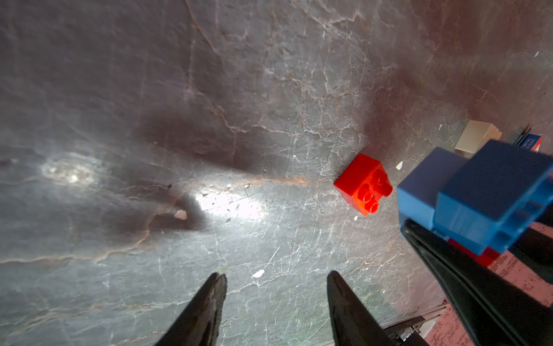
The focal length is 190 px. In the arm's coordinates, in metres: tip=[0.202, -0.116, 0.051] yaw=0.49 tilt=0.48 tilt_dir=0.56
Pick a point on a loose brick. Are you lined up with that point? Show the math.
Loose brick: at (363, 184)
Spot straight below the gripper: (246, 229)
Offset right in the image ≈ 0.082 m
Offset up in the image ≈ 0.021 m
Image right, in the arm's axes = (cos(yaw), sin(yaw)) = (cos(0.49), sin(0.49)) = (0.882, 0.471)
Image up, in the arm's axes = (-sin(yaw), cos(yaw)) = (-0.471, 0.882)
Move = offset right * image right + offset up * image up = 0.082 * (0.882, 0.471) + 0.021 * (-0.471, 0.882) = (0.062, 0.057) m
New position = tip + move = (0.202, -0.116) + (0.062, 0.057) = (0.264, -0.059) m
Distance to move = sqrt(0.062^2 + 0.057^2) = 0.084 m
Lined up (within 0.02 m)? 0.084 >= 0.02, so no
